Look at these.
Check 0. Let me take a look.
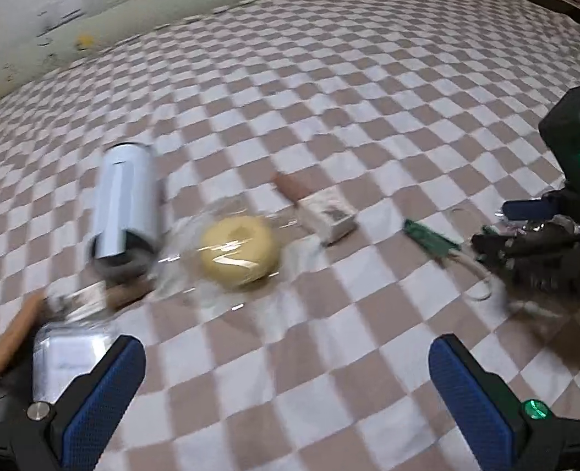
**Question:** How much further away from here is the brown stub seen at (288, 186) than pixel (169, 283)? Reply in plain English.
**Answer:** Behind pixel (169, 283), at a greater camera distance, sits the brown stub seen at (288, 186), by 4.5 centimeters.

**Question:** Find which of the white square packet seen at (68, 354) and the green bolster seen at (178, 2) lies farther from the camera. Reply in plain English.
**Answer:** Between the white square packet seen at (68, 354) and the green bolster seen at (178, 2), the more distant from the lens is the green bolster.

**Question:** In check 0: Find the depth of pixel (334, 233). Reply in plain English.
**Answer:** The distance between the lens and pixel (334, 233) is 26.7 centimeters.

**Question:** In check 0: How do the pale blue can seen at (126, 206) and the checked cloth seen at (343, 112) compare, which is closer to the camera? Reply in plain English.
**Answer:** Weighing the pale blue can seen at (126, 206) against the checked cloth seen at (343, 112) for camera distance, the nearer is the pale blue can.

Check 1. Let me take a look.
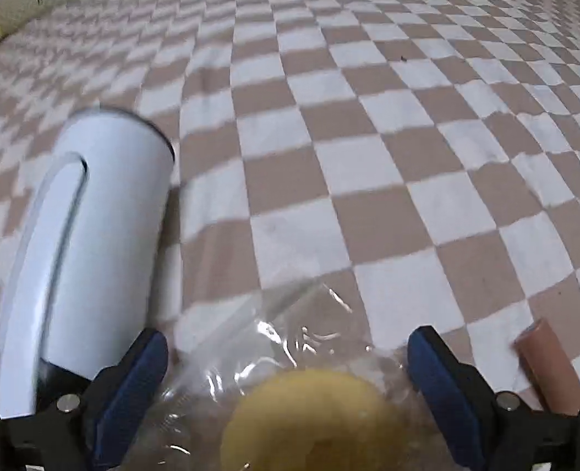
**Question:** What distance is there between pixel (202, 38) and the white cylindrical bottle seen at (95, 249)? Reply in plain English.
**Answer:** Measured in 3D, the distance from pixel (202, 38) to the white cylindrical bottle seen at (95, 249) is 25.5 centimeters.

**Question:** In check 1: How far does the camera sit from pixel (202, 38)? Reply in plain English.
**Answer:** Relative to the camera, pixel (202, 38) sits at a depth of 27.5 centimeters.

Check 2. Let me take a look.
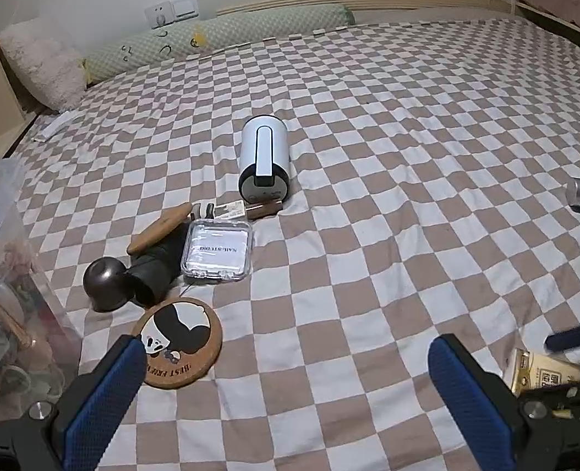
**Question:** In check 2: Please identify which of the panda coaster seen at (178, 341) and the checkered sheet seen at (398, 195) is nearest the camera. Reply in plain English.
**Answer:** Between the checkered sheet seen at (398, 195) and the panda coaster seen at (178, 341), the nearer to the camera turns out to be the panda coaster.

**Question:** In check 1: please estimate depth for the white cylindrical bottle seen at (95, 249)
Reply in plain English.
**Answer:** Looking through the camera, the white cylindrical bottle seen at (95, 249) is about 10.7 centimeters away.

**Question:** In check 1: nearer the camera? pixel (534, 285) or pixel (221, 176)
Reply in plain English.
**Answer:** Checking pixel (534, 285) against pixel (221, 176), the one with less depth is pixel (534, 285).

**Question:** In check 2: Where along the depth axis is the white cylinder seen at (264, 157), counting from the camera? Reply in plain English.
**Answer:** Relative to the camera, the white cylinder seen at (264, 157) sits at a depth of 39.9 centimeters.

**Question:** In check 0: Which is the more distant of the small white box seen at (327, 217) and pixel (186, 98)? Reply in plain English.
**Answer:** Of the small white box seen at (327, 217) and pixel (186, 98), the more distant from the viewpoint is pixel (186, 98).

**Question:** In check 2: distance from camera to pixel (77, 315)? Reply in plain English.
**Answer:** Pixel (77, 315) is at a depth of 32.6 centimeters.

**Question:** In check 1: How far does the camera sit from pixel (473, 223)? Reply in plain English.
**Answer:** By my estimate, pixel (473, 223) is 14.6 centimeters from the camera.

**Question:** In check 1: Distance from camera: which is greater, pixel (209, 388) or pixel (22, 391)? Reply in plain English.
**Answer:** Of pixel (209, 388) and pixel (22, 391), the one sitting further away is pixel (209, 388).

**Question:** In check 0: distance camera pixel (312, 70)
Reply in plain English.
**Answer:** The depth at pixel (312, 70) is 45.1 centimeters.

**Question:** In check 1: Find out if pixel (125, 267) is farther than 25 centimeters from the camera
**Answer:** no

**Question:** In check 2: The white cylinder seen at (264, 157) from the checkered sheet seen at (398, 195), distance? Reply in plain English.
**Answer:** The segment joining the white cylinder seen at (264, 157) and the checkered sheet seen at (398, 195) has a length of 16.8 centimeters.

